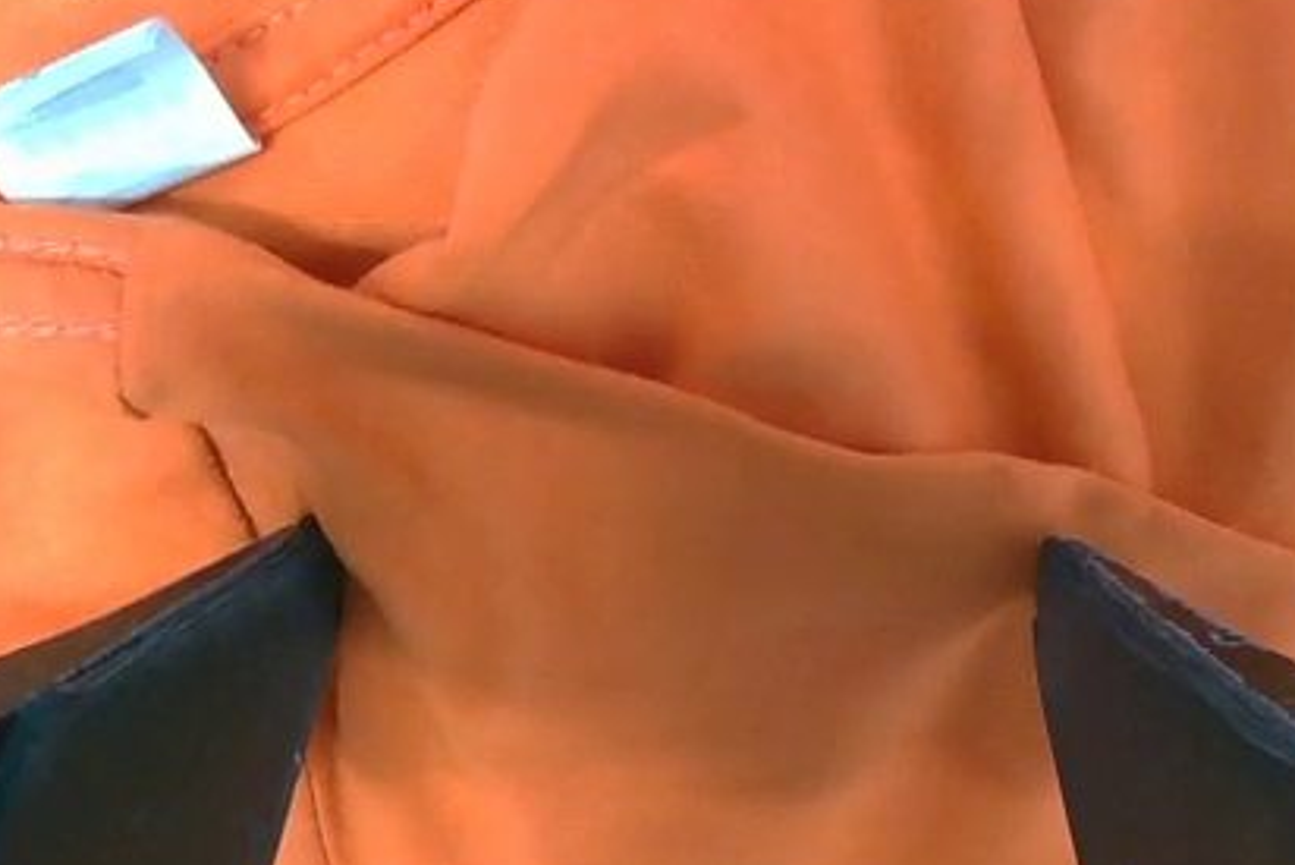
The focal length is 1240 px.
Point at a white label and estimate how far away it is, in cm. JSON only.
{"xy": [124, 121], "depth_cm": 12.9}
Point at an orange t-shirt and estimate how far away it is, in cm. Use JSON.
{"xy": [821, 89], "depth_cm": 13.6}
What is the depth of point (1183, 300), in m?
0.147
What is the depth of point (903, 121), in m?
0.139
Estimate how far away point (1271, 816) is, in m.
0.084
